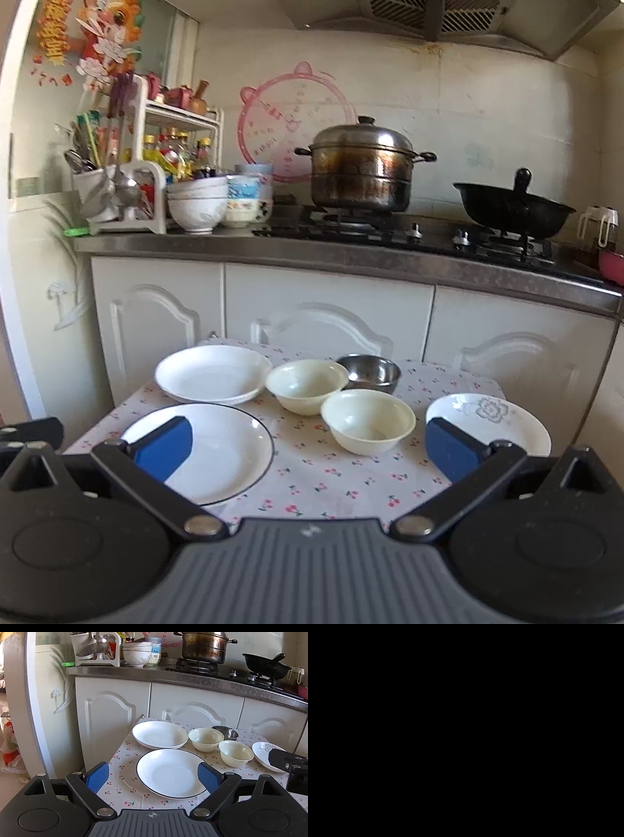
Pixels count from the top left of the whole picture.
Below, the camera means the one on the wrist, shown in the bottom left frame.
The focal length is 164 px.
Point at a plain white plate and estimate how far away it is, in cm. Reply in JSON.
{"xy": [159, 735], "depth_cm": 51.8}
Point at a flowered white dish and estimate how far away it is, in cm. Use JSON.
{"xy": [263, 752], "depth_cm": 44.9}
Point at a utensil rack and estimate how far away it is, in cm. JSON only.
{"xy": [118, 650], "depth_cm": 62.5}
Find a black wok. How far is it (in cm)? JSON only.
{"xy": [266, 667], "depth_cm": 63.2}
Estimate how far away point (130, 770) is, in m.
0.37
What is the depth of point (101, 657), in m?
0.64
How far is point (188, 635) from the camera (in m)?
0.74
